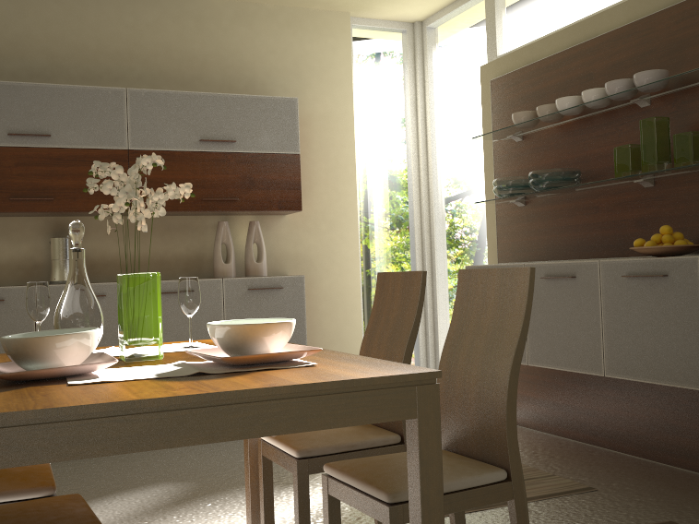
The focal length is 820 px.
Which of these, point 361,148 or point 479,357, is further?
point 361,148

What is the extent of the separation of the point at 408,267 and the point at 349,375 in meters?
4.65

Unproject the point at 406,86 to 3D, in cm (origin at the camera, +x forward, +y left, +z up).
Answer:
(650, -45, 140)

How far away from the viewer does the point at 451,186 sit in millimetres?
6199

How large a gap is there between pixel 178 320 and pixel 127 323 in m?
2.99

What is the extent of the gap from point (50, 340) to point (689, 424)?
315 centimetres

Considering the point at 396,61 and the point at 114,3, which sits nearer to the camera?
the point at 114,3

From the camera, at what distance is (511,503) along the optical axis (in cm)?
223

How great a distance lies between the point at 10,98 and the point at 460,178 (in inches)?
122

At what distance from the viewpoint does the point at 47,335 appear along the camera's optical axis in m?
2.13

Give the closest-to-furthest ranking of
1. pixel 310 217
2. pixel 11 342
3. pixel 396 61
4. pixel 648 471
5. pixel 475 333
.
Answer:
pixel 11 342, pixel 475 333, pixel 648 471, pixel 310 217, pixel 396 61

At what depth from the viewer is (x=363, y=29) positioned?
20.9 feet

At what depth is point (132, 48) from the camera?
218 inches

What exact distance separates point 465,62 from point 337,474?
4.31 metres

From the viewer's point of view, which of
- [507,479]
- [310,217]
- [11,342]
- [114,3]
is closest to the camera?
[11,342]

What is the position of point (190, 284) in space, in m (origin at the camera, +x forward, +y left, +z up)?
(2.66, 0.52, -0.07)

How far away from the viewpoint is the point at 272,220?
5897mm

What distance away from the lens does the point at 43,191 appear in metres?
4.96

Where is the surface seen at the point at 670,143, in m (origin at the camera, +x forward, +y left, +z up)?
(3.99, -1.57, 0.58)

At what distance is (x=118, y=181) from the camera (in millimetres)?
2339

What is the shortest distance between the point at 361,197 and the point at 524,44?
5.67 ft

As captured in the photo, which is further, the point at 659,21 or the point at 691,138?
the point at 659,21

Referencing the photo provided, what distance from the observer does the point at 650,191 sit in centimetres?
413
